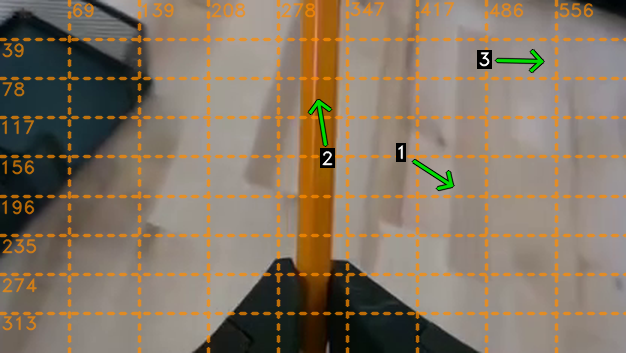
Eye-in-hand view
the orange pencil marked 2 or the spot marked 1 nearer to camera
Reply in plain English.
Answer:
The nearer one is the orange pencil marked 2.
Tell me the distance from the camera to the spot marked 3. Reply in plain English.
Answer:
The depth is 40.9 cm.
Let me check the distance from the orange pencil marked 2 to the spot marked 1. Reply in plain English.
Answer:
The distance is about 24.9 cm.
